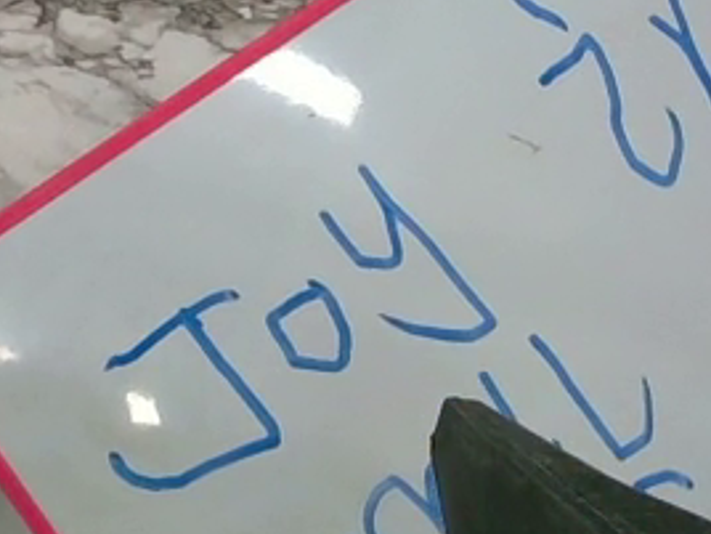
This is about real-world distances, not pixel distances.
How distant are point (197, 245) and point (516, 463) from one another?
18.7 cm

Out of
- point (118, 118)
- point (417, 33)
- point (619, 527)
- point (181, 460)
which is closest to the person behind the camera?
point (619, 527)

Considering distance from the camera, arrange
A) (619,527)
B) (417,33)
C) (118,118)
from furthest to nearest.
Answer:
(118,118), (417,33), (619,527)

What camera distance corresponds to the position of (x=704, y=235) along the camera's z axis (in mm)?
338

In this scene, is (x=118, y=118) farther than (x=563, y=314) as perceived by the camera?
Yes

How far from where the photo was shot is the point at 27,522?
27.8 cm

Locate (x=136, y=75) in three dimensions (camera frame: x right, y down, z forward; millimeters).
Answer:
(-109, -96, 514)

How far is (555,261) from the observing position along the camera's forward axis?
32.5 centimetres

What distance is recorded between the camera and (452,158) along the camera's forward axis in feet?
1.042

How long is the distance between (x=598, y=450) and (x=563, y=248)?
2.39 inches

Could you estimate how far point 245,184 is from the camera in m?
0.300

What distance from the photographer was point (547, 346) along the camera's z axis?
32.2cm

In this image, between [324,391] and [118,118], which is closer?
[324,391]

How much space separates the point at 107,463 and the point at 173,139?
3.69 inches

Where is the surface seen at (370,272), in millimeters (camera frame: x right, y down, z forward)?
(3, 2, 309)

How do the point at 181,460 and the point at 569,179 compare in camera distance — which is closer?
the point at 181,460

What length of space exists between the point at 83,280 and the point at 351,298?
77 millimetres

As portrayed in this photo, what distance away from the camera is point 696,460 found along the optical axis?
13.13 inches

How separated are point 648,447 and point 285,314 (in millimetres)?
117

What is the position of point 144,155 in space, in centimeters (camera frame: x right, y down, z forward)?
(-6.0, -3.2, 29.2)

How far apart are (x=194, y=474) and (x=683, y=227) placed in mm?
165

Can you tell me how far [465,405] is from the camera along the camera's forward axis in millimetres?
143

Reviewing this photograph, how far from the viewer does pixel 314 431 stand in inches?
11.85
